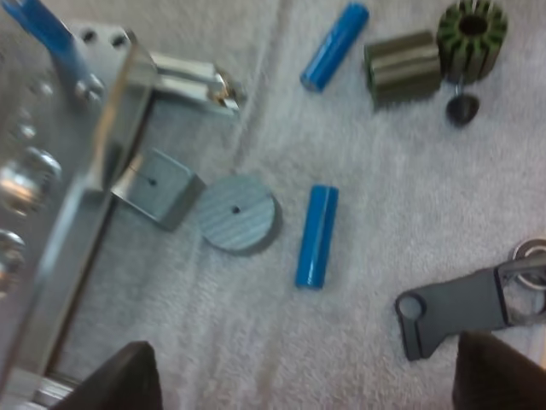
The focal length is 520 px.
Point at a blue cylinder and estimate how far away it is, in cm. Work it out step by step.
Location: (351, 21)
Edge pixels: (324, 40), (345, 53)
Apparent size = √((345 - 324)² + (53 - 40)²) = 25 px
Physical size ≈ 1.7 cm
Depth = focal length × physical size / apparent size = 520 × 1.7 / 25 = 35.4 cm
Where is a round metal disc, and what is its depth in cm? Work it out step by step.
Location: (237, 208)
Edge pixels: (200, 225), (278, 205)
Apparent size = √((278 - 200)² + (225 - 205)²) = 81 px
Physical size ≈ 5.0 cm
Depth = focal length × physical size / apparent size = 520 × 5.0 / 81 = 32.1 cm
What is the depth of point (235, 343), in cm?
32.7
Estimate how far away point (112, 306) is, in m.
0.346
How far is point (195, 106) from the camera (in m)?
0.372
